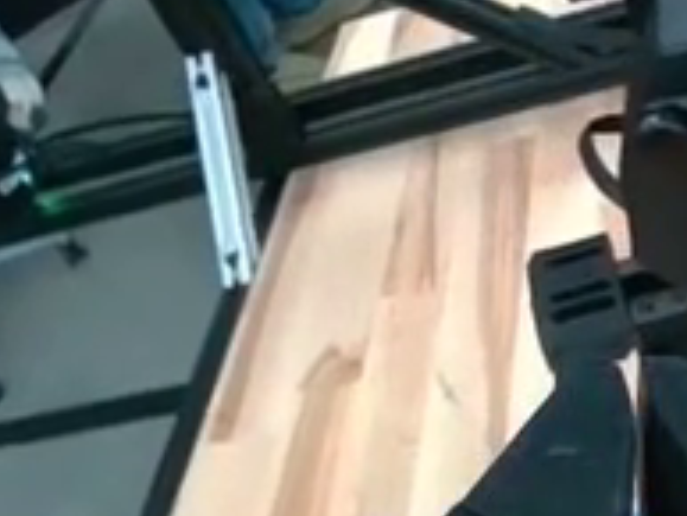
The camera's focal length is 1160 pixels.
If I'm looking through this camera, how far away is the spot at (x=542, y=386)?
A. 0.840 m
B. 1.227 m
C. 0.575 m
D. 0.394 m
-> C
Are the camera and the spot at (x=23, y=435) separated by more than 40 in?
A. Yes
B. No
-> A
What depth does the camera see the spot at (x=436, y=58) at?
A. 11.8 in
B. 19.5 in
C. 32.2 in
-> C
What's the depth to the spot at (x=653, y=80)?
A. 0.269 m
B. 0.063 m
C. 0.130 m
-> A
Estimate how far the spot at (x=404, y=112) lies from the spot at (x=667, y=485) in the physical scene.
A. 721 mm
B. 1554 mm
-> A
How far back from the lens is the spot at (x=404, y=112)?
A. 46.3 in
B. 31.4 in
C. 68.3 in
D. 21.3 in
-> B
